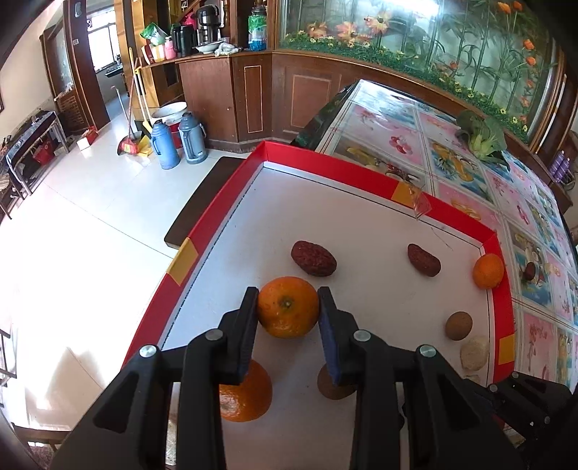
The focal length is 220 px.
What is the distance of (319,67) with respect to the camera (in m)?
0.97

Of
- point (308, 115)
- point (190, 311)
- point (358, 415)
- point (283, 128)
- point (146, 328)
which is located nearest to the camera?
point (358, 415)

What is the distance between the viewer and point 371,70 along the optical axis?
87.4 centimetres

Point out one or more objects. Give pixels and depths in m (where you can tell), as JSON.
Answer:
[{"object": "tabletop", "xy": [394, 134], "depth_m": 0.301}, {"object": "leafy green vegetable", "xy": [482, 136]}, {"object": "red-rimmed tray", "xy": [325, 165], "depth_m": 0.186}]

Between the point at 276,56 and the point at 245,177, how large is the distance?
1297mm

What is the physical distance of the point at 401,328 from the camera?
128 mm

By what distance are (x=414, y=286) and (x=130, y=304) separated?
114.5cm

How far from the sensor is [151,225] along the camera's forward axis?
111.8 cm

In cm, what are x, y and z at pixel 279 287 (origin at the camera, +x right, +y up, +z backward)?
(-0.4, -2.4, -10.8)

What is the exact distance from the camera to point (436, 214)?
179mm

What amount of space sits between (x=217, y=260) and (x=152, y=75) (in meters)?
1.91

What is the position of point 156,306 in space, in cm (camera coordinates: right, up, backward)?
(-7.1, -3.7, -10.2)

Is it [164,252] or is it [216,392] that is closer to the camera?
[216,392]

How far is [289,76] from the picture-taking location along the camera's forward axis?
107.3 centimetres

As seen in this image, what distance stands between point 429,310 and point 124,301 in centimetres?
118.6

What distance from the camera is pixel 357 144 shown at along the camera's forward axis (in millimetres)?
257

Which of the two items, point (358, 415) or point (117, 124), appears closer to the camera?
point (358, 415)

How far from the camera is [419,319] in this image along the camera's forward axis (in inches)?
5.21
